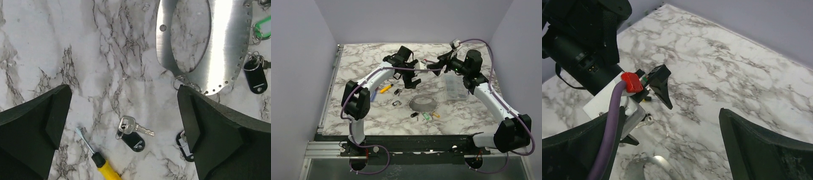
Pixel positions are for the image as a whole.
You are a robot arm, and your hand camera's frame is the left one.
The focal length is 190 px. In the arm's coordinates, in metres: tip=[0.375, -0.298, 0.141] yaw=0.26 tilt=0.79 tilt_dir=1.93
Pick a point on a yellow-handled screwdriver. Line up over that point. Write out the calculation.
Yellow-handled screwdriver: pixel (103, 164)
Where the gripper would land: (134, 73)
Error right in the picture ≈ -0.046 m
Error up in the picture ≈ -0.134 m
Picture right, in the arm's axes = (cos(yaw), sin(yaw)) = (cos(0.26), sin(0.26)) = (0.966, 0.257)
Picture up, in the arm's axes = (-sin(yaw), cos(yaw)) = (-0.257, 0.966)
Move = error right · picture right + error up · picture up = -0.046 · (0.966, 0.257) + (-0.134) · (-0.257, 0.966) = (-0.010, -0.141) m
Goal = tip + move = (0.375, -0.298) + (-0.010, -0.141) = (0.365, -0.439) m
Distance to move = √((-0.010)² + (-0.141)²) = 0.141 m
Lined up to begin with (within 0.02 m)? 0.141 ≥ 0.02, so no
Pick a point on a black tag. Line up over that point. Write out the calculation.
Black tag: pixel (132, 133)
Where the gripper would land: (134, 73)
Error right in the picture ≈ -0.005 m
Error up in the picture ≈ -0.088 m
Picture right, in the arm's axes = (cos(yaw), sin(yaw)) = (cos(0.26), sin(0.26)) = (0.966, 0.257)
Picture up, in the arm's axes = (-sin(yaw), cos(yaw)) = (-0.257, 0.966)
Move = error right · picture right + error up · picture up = -0.005 · (0.966, 0.257) + (-0.088) · (-0.257, 0.966) = (0.018, -0.086) m
Goal = tip + move = (0.375, -0.298) + (0.018, -0.086) = (0.393, -0.384) m
Distance to move = √(0.018² + (-0.086)²) = 0.088 m
Lined up to begin with (within 0.02 m)? 0.088 ≥ 0.02, so no
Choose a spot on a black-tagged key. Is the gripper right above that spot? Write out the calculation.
Black-tagged key: pixel (255, 77)
Where the gripper would land: (134, 73)
Error right in the picture ≈ 0.162 m
Error up in the picture ≈ -0.005 m
Picture right, in the arm's axes = (cos(yaw), sin(yaw)) = (cos(0.26), sin(0.26)) = (0.966, 0.257)
Picture up, in the arm's axes = (-sin(yaw), cos(yaw)) = (-0.257, 0.966)
Move = error right · picture right + error up · picture up = 0.162 · (0.966, 0.257) + (-0.005) · (-0.257, 0.966) = (0.158, 0.037) m
Goal = tip + move = (0.375, -0.298) + (0.158, 0.037) = (0.533, -0.261) m
Distance to move = √(0.158² + 0.037²) = 0.162 m
Lined up (within 0.02 m)? 0.162 ≥ 0.02, so no
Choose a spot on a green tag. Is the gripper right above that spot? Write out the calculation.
Green tag: pixel (270, 24)
Where the gripper would land: (134, 73)
Error right in the picture ≈ 0.174 m
Error up in the picture ≈ 0.064 m
Picture right, in the arm's axes = (cos(yaw), sin(yaw)) = (cos(0.26), sin(0.26)) = (0.966, 0.257)
Picture up, in the arm's axes = (-sin(yaw), cos(yaw)) = (-0.257, 0.966)
Move = error right · picture right + error up · picture up = 0.174 · (0.966, 0.257) + 0.064 · (-0.257, 0.966) = (0.152, 0.107) m
Goal = tip + move = (0.375, -0.298) + (0.152, 0.107) = (0.527, -0.191) m
Distance to move = √(0.152² + 0.107²) = 0.186 m
Lined up (within 0.02 m)? 0.186 ≥ 0.02, so no
